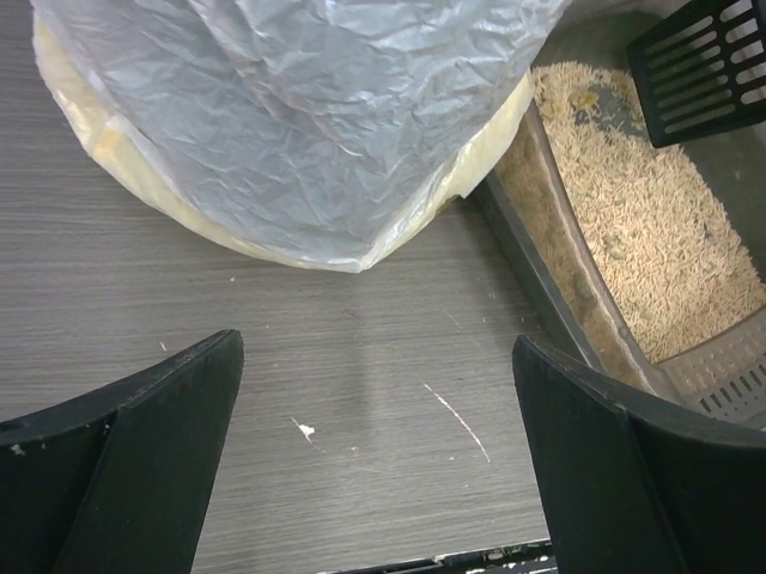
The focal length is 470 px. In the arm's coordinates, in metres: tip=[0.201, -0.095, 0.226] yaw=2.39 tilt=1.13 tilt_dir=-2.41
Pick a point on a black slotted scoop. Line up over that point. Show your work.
Black slotted scoop: at (698, 66)
Going straight down, the gripper lands at: (325, 379)
Offset right in the image ≈ 0.300 m
Offset up in the image ≈ 0.262 m
Image right, in the arm's axes = (cos(yaw), sin(yaw)) = (cos(2.39), sin(2.39)) = (-0.731, 0.683)
Image up, in the arm's axes = (-sin(yaw), cos(yaw)) = (-0.683, -0.731)
Move = offset right · image right + offset up · image up = 0.300 · (-0.731, 0.683) + 0.262 · (-0.683, -0.731) = (-0.398, 0.013) m
New position = tip + move = (0.201, -0.095) + (-0.398, 0.013) = (-0.197, -0.082) m
Length of the move = √((-0.398)² + 0.013²) = 0.398 m
Already lined up (within 0.02 m)? 0.398 ≥ 0.02, so no
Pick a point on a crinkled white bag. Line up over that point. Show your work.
Crinkled white bag: at (302, 130)
Going straight down, the gripper lands at: (325, 379)
Offset right in the image ≈ -0.027 m
Offset up in the image ≈ 0.084 m
Image right, in the arm's axes = (cos(yaw), sin(yaw)) = (cos(2.39), sin(2.39)) = (-0.731, 0.683)
Image up, in the arm's axes = (-sin(yaw), cos(yaw)) = (-0.683, -0.731)
Move = offset right · image right + offset up · image up = -0.027 · (-0.731, 0.683) + 0.084 · (-0.683, -0.731) = (-0.038, -0.080) m
New position = tip + move = (0.201, -0.095) + (-0.038, -0.080) = (0.163, -0.175) m
Length of the move = √((-0.038)² + (-0.080)²) = 0.089 m
Already lined up (within 0.02 m)? 0.089 ≥ 0.02, so no
